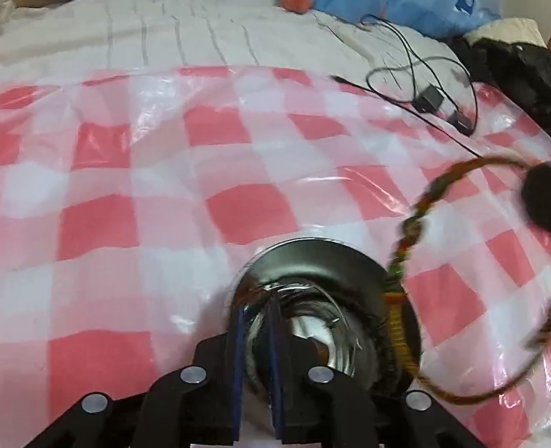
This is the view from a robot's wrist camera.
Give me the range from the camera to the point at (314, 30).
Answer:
0.566 m.
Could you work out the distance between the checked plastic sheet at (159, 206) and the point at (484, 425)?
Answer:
0.270 m.
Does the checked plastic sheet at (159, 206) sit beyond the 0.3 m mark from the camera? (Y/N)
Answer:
N.
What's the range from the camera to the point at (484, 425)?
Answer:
0.139 m.
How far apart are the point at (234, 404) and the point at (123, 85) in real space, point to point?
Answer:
0.318 m.
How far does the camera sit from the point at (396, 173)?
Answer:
0.293 m.
